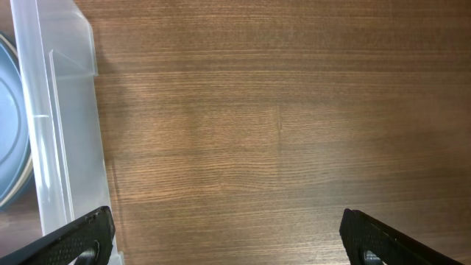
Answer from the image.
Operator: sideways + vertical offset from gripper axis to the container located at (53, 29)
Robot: Move the gripper 5.0 inches left and 2.7 inches up.
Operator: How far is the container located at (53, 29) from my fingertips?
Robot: About 7.0 inches straight-line.
